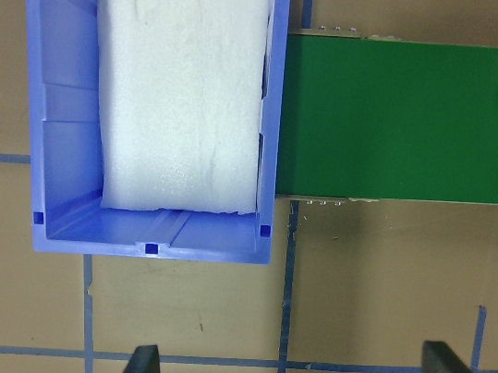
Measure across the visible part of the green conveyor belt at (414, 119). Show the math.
Real span ~ 14.6 cm
Opposite edges: (411, 198), (418, 44)
Apparent span = sqrt((418 - 411)**2 + (198 - 44)**2) = 154 px
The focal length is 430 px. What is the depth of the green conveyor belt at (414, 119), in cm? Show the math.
Distance = focal length * real span / apparent span = 430 * 14.6 / 154 = 40.8 cm
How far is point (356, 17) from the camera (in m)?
0.460
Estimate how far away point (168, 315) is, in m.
0.522
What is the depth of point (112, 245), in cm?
36.2
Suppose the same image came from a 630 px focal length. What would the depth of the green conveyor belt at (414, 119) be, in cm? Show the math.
Distance = focal length * real span / apparent span = 630 * 14.6 / 154 = 59.7 cm
